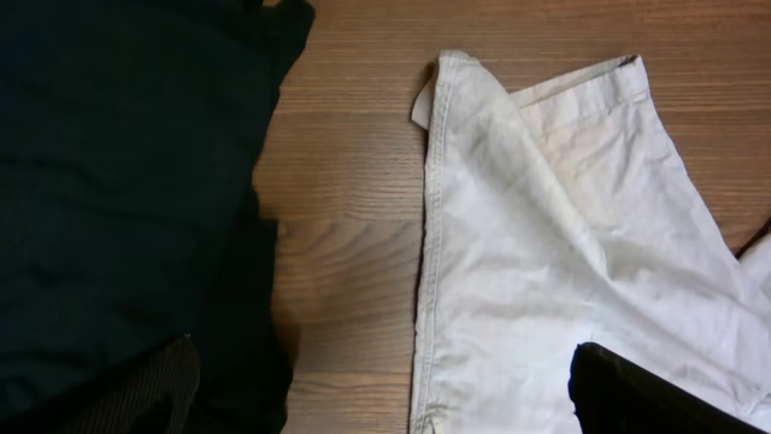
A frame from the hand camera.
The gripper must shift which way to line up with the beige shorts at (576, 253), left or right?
right
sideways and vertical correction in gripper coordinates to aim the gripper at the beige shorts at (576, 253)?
right by 16.1 cm and down by 10.0 cm
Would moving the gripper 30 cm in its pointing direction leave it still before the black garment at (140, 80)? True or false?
false
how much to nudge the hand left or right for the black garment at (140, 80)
left by 18.2 cm
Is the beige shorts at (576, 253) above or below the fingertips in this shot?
above
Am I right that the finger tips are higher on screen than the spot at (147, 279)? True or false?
false
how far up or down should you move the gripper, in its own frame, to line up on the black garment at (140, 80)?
up by 3.8 cm
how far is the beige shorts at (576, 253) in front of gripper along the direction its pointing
21.3 cm
